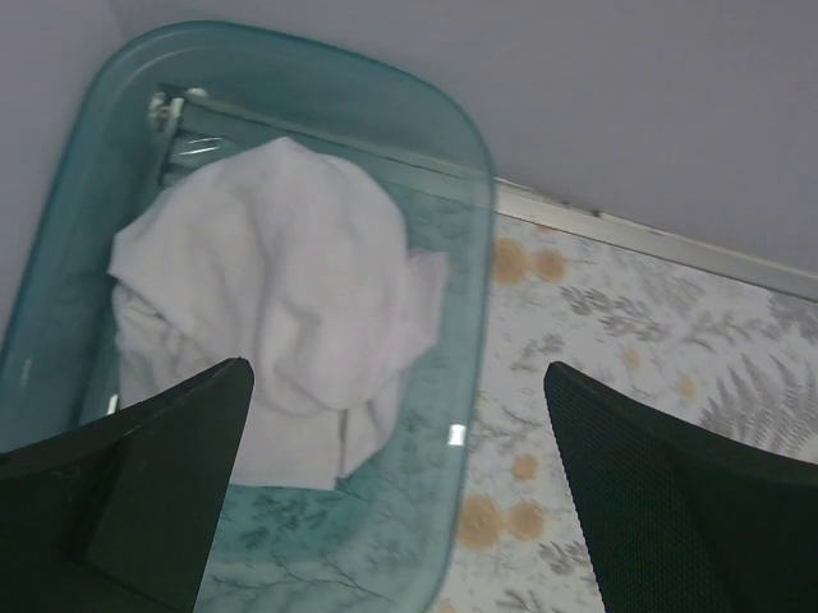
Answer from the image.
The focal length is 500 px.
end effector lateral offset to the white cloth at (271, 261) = left by 8.2 centimetres
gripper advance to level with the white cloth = 15.0 centimetres
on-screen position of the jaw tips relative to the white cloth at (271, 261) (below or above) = below
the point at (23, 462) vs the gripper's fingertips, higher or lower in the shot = lower
